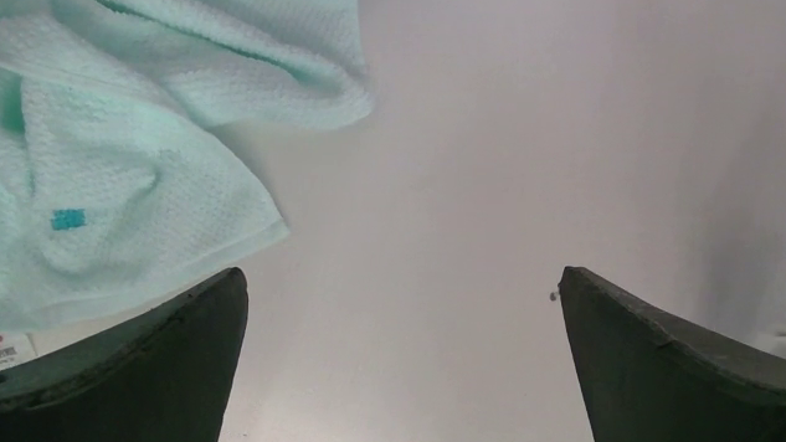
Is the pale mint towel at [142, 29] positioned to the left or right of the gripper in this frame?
Left

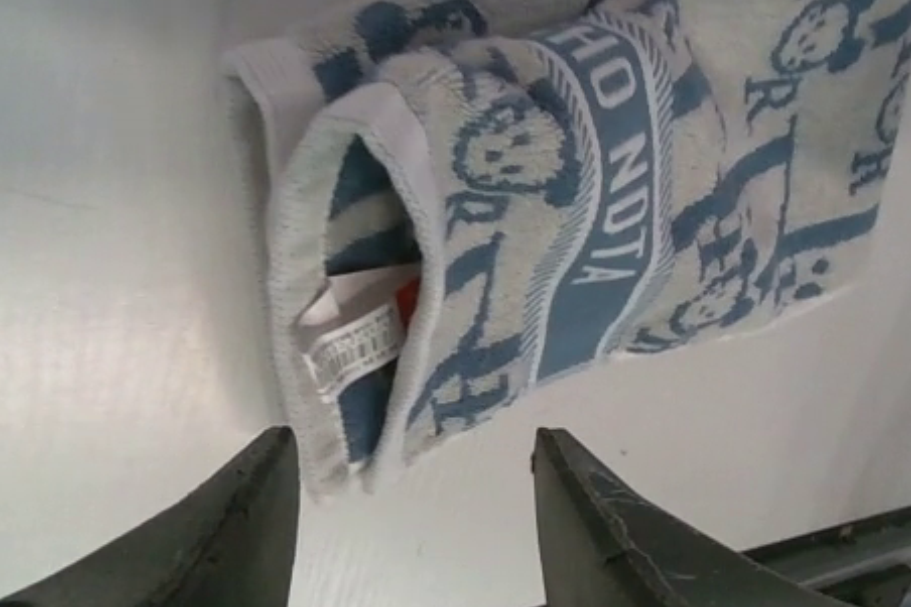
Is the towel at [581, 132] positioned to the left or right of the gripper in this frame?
Right

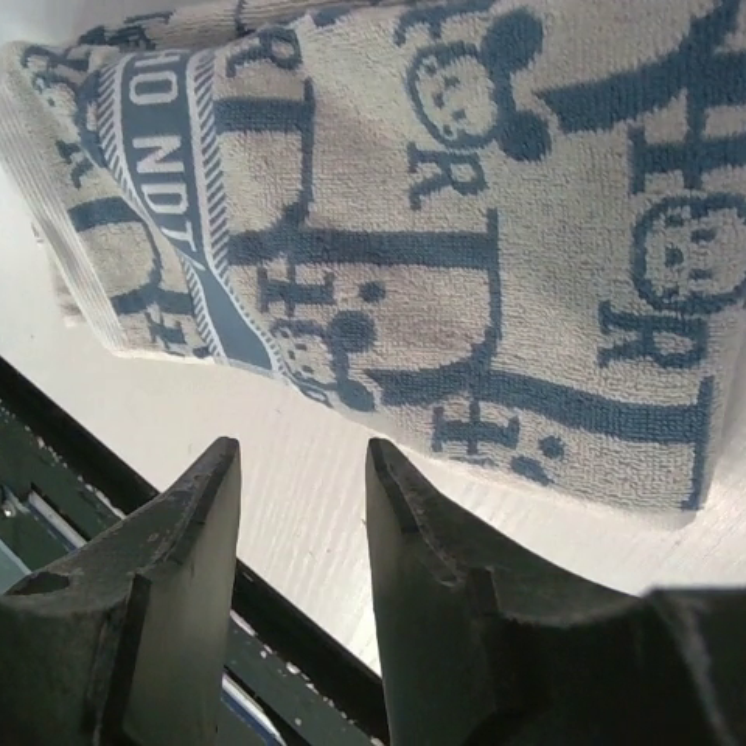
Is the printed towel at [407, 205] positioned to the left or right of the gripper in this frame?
Right

